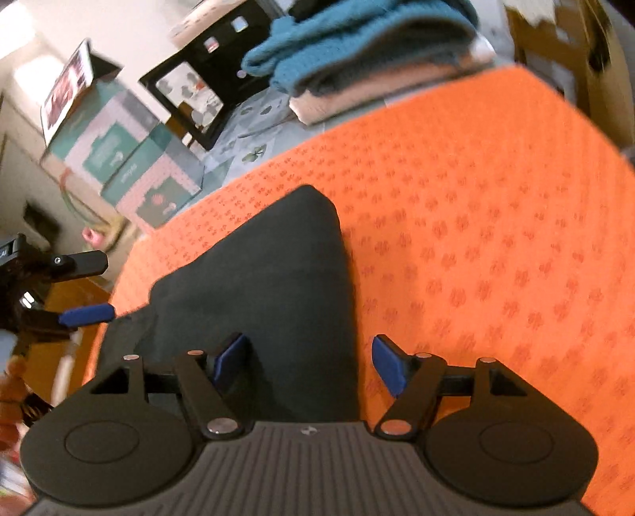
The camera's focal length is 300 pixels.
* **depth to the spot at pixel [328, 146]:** 35.6 centimeters
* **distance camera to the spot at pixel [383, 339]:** 12.4 centimeters
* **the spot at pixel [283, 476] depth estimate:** 4.2 centimeters
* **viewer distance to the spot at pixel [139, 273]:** 48.3 centimeters
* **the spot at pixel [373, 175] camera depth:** 27.8 centimeters
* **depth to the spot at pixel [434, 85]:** 31.4 centimeters
